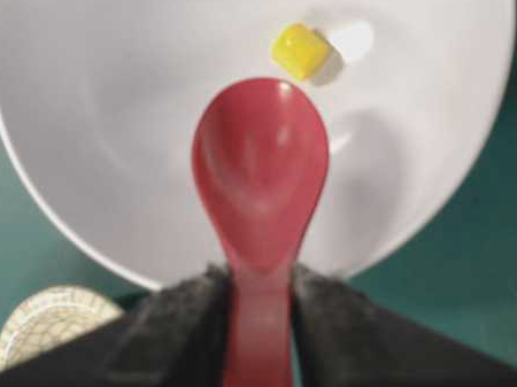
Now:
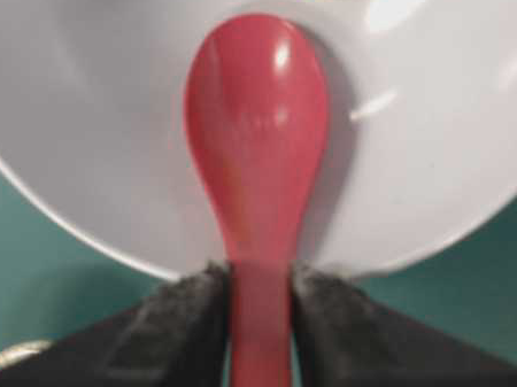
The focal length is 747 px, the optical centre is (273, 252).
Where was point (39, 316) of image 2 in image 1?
[70, 258]
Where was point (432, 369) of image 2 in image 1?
on the gripper
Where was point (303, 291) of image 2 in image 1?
on the gripper
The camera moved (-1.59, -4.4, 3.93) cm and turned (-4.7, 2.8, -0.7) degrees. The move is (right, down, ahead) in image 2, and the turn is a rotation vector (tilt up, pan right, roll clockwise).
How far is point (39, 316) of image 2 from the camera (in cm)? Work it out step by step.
In image 1: (70, 258)
Lens distortion: small
Without the rotation = (70, 258) rotated by (4.7, -2.8, 0.7) degrees = (30, 193)
Disparity in y = 193 - 316 = -123 px
Pixels from centre = 193 - 252 = -59 px
Depth = (focal length * move down - pixels from centre * move ahead) / disparity = (747 * (-4.4) - (-59) * 3.93) / (-123) = (-3286.8 - (-231.87)) / (-123) = -3054.93 / (-123) = 24.8 cm
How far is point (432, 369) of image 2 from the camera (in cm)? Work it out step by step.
In image 1: it moves with the camera, so can't triangulate
Depth by eye: about 8.8 cm
